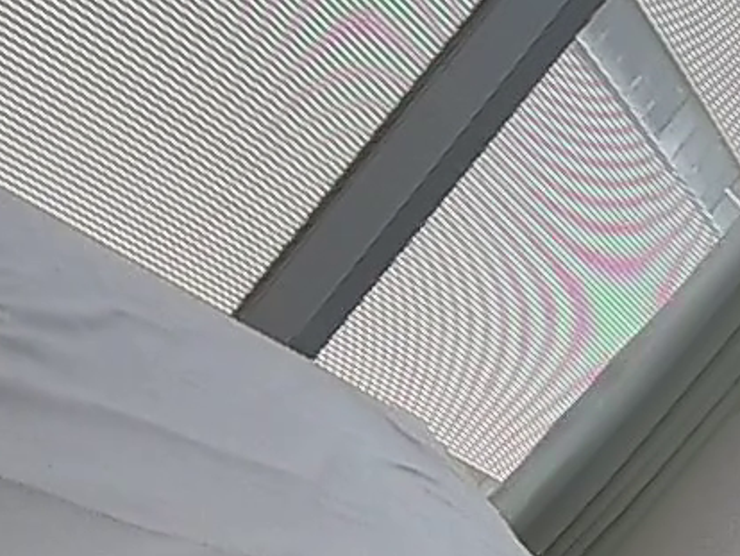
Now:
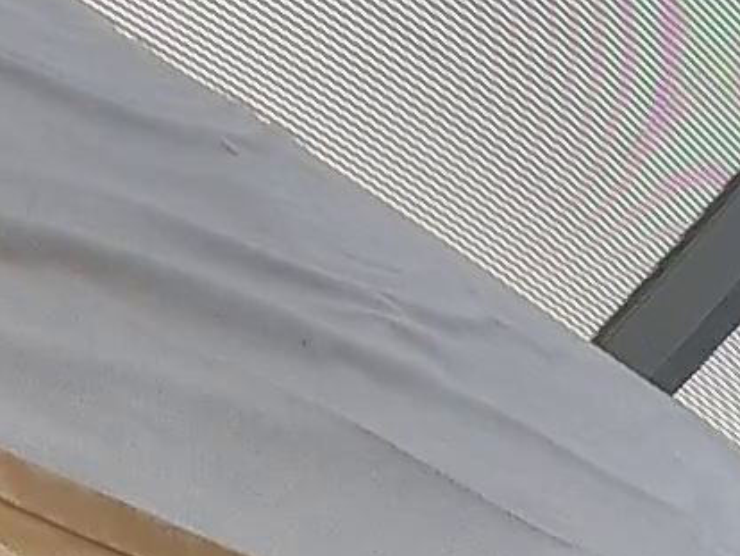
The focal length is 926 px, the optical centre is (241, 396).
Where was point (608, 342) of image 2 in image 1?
[265, 289]
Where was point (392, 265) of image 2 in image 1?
[10, 269]
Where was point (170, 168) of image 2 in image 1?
out of view
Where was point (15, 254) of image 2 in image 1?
out of view
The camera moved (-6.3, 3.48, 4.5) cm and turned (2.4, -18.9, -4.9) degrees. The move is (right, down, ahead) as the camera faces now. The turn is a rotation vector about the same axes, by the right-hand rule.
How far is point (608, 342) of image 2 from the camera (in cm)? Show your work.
Match in image 1: (265, 289)
Lens distortion: too large to triangulate
Estimated depth ≈ 149.1 cm
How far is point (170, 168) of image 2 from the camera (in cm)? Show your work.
Match in image 1: out of view, so can't triangulate
Estimated depth ≈ 70.2 cm
